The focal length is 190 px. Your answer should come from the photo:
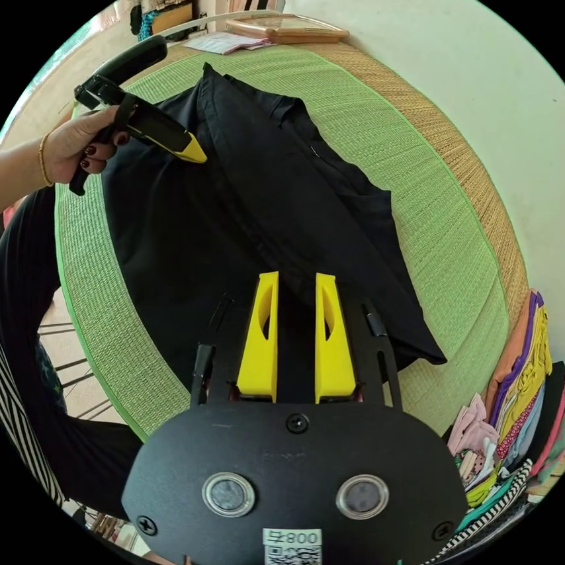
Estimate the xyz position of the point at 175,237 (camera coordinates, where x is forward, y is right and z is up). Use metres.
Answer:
(0.235, -0.152, 0.062)

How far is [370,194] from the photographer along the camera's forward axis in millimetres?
248

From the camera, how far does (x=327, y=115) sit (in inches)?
10.52

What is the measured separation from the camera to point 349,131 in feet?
0.875

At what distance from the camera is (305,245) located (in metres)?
0.233

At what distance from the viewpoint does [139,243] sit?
23.2 centimetres

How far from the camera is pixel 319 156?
0.830 feet

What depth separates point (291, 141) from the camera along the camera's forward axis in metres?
0.244

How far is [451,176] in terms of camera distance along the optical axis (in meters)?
0.272

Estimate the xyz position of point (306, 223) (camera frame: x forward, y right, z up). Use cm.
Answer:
(23.4, 3.1, 7.6)

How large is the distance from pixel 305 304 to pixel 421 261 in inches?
8.37

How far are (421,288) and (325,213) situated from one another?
0.199 meters

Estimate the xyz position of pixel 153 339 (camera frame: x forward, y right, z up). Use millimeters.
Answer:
(222, -183, -80)

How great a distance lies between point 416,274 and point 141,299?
422 millimetres

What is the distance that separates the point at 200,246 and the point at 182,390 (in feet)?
0.662

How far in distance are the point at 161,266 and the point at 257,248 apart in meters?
0.137

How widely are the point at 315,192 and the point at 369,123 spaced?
0.245 metres

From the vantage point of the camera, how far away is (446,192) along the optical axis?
0.881 feet
